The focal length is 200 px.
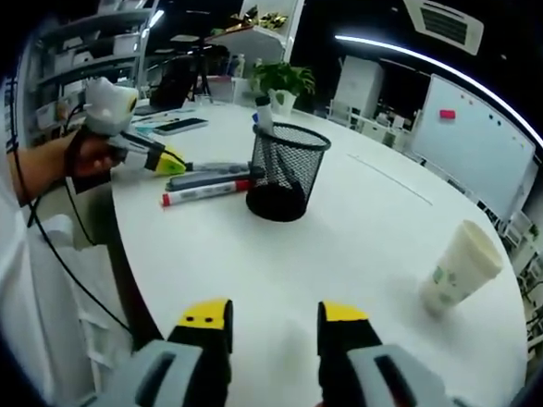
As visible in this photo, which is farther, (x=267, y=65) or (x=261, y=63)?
(x=261, y=63)

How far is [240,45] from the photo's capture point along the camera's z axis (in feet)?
3.783

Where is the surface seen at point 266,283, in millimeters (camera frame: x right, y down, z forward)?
(-4, 68, 156)

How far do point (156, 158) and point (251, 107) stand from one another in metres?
0.930

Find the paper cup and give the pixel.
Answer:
[458, 268]

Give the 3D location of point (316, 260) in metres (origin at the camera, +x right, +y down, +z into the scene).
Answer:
(0.046, 0.057, 0.188)

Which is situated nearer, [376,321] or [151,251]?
[376,321]

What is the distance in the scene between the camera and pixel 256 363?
0.097m

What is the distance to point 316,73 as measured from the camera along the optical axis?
4.328 meters

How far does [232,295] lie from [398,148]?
12.079 ft

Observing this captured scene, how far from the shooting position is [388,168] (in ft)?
1.754

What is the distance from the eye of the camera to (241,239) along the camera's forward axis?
194mm

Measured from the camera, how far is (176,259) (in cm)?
15.6

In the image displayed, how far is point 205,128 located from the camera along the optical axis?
52.8cm

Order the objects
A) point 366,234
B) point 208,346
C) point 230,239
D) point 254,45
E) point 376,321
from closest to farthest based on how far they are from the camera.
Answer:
point 208,346 < point 376,321 < point 230,239 < point 366,234 < point 254,45

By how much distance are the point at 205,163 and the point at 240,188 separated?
83 mm

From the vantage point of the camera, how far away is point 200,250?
172mm

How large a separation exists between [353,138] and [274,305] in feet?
2.892

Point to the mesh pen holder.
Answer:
[287,176]
